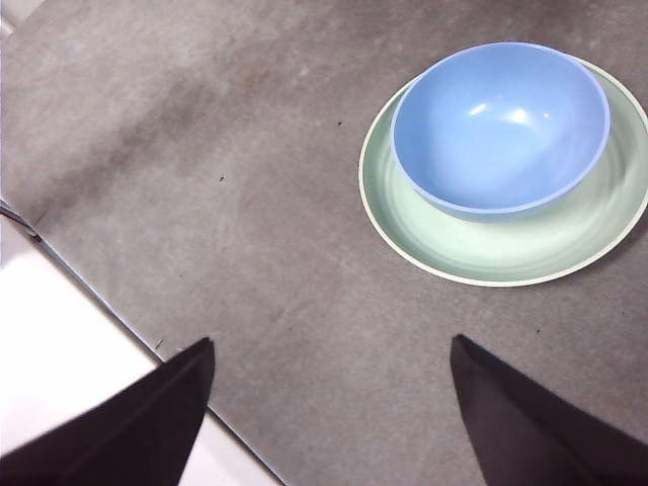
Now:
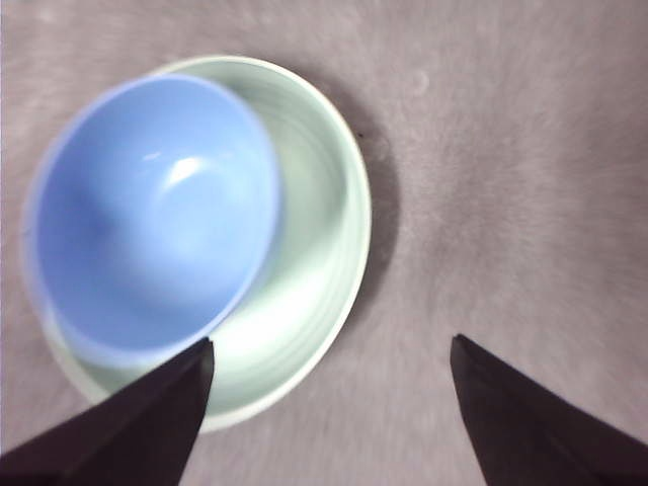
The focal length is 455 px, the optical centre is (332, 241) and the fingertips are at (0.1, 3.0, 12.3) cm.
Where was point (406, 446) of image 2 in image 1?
[603, 366]
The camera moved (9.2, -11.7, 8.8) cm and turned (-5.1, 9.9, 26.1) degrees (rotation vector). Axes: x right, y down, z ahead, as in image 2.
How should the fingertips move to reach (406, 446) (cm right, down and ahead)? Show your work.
In image 1: (603, 366)
Lens distortion: small
Without the rotation = (603, 366) rotated by (5.1, -9.9, -26.1) degrees = (521, 214)
Parallax in y = 214 - 446 = -232 px
Pixels from centre = 214 - 241 = -27 px
Depth = (focal length × move down - pixels from centre × move ahead) / parallax = (455 × (-11.7) - (-27) × 8.8) / (-232) = (-5323.5 - (-237.6)) / (-232) = -5085.9 / (-232) = 21.9 cm
Right of the camera = (x - centre x) × depth / focal length = (406 - 332) × 21.9 / 455 = 3.6 cm
Down from the camera = (y - centre y) × depth / focal length = (446 - 241) × 21.9 / 455 = 9.9 cm
From the fingertips = (right, down, depth) - fingertips = (3.6, 9.9, 21.9) - (0.1, 3.0, 12.3) = (3.5, 6.9, 9.6) cm
Is that point where the fingertips would close? no
